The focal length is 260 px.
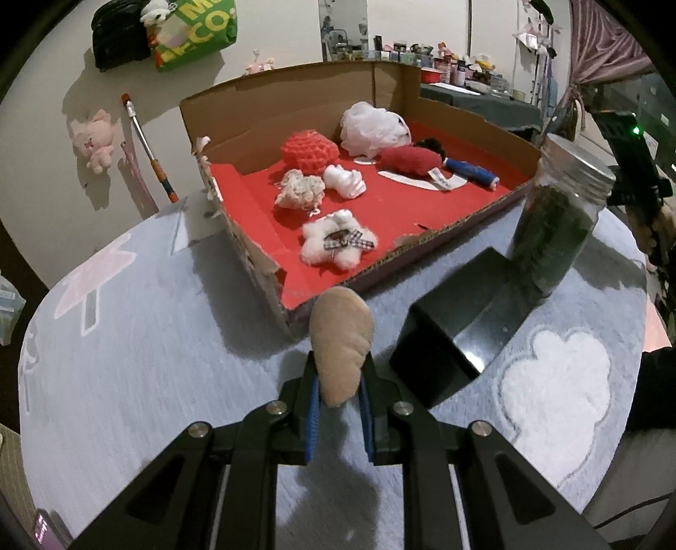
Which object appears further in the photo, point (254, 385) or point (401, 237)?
point (401, 237)

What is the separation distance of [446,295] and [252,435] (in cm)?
9.1

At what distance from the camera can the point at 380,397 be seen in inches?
3.38

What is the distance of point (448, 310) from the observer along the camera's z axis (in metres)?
0.099

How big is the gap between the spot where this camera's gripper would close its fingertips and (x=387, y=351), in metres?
0.039

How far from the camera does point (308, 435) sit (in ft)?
0.236

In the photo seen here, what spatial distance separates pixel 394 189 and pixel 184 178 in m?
1.093

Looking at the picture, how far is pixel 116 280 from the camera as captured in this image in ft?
0.688

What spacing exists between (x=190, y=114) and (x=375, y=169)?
24.1 cm

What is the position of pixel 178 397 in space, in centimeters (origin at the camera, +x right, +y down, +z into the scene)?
(-10.7, 7.0, 13.9)

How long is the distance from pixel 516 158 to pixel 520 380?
0.956 feet

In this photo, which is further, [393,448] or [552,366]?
[552,366]

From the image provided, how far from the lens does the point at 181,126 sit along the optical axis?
2.521ft

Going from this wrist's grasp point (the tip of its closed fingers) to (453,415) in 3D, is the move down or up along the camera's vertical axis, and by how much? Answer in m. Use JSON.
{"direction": "down", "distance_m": 0.037}

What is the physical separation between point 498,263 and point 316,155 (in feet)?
0.717

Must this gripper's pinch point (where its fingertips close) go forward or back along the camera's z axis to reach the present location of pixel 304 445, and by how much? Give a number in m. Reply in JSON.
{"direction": "back", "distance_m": 0.062}

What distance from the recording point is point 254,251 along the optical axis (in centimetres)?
12.7

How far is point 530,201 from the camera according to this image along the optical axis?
0.447ft

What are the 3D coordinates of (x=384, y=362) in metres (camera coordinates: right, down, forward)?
(0.028, 0.042, 0.152)

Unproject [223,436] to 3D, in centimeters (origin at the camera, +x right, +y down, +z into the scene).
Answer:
(-3.7, 4.6, 6.8)

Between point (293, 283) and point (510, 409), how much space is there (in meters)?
0.164

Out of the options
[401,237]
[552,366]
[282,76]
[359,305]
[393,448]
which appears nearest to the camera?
[393,448]

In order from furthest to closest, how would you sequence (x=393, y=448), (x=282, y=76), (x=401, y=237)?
(x=282, y=76), (x=401, y=237), (x=393, y=448)

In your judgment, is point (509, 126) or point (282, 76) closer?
point (282, 76)

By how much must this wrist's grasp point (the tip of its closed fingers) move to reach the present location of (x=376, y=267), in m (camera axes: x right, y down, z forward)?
(0.022, -0.050, 0.017)

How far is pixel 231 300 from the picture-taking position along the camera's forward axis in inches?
7.34

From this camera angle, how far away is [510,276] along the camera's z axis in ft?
0.358
